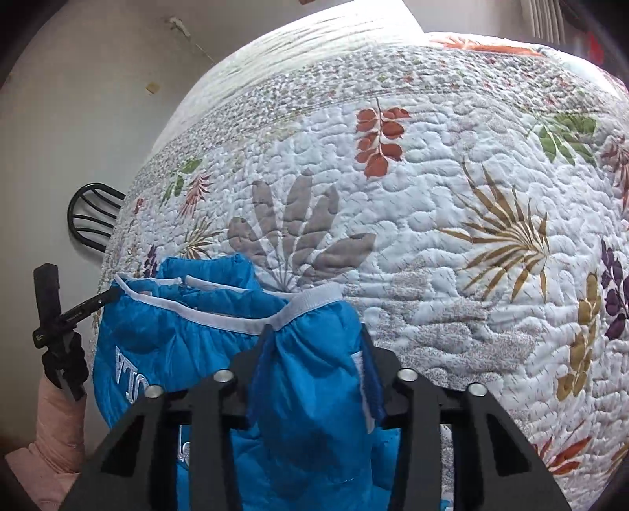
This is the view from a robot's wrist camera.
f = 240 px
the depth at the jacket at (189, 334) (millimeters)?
Close to 165 millimeters.
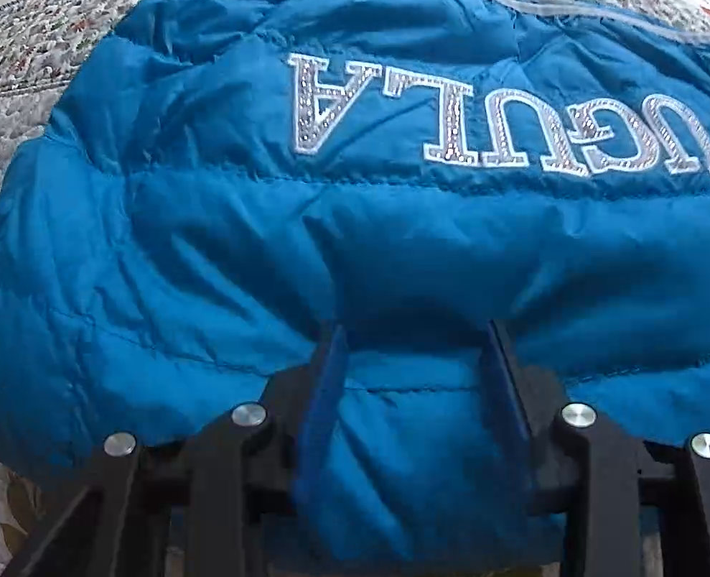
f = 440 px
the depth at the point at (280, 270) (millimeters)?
Close to 128 millimeters.
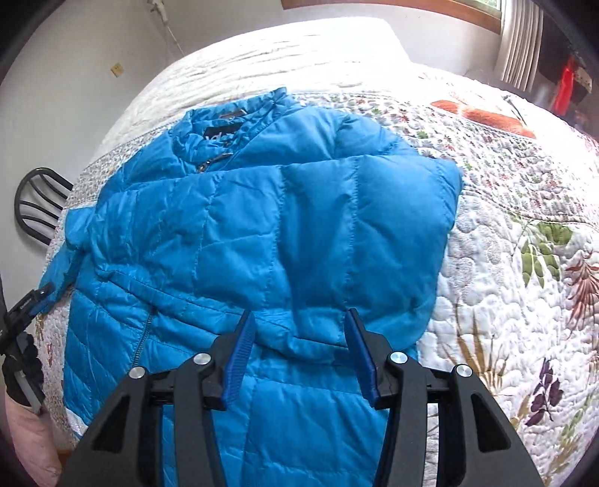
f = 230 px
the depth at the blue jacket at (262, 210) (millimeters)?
Close to 173 millimeters.
